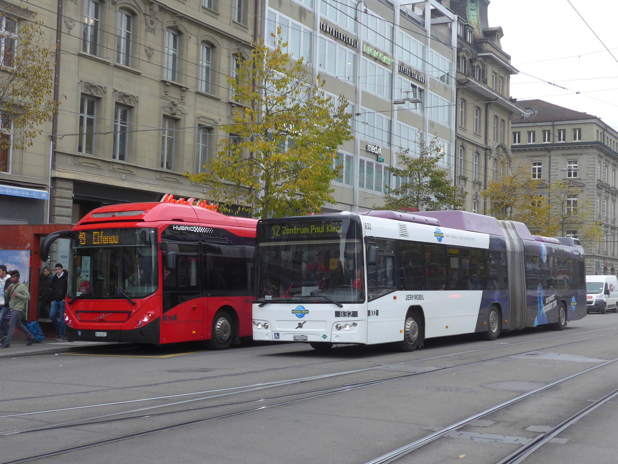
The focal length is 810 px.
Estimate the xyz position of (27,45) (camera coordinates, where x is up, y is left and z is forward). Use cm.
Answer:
(372, 561, 1615)

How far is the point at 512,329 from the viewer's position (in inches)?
902

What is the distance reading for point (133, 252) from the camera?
15.9 metres

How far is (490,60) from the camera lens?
5694 cm

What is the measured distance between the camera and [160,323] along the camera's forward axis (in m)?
15.7

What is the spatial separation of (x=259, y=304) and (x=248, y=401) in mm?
6507

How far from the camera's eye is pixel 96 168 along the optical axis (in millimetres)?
25841

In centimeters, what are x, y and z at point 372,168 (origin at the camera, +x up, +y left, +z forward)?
(334, -334, 4221)

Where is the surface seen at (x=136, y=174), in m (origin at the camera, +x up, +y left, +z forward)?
(1.95, 5.85, 27.38)

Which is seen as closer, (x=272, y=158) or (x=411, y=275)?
(x=411, y=275)

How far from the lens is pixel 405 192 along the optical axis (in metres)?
38.7

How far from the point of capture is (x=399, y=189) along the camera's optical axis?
38933mm

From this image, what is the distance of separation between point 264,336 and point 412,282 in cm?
346

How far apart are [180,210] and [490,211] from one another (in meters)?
37.7

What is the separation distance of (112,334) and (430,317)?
22.8 feet

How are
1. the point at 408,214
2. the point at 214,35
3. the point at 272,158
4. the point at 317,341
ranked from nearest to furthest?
the point at 317,341 < the point at 408,214 < the point at 272,158 < the point at 214,35

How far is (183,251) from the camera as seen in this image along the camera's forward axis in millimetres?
16516

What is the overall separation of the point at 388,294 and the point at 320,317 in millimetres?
1657

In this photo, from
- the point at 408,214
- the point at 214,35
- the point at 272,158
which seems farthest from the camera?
the point at 214,35

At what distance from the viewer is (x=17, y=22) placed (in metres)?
16.7

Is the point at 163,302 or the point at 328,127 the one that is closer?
the point at 163,302

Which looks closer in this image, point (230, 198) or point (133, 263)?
point (133, 263)

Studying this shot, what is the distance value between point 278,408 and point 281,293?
22.2 feet
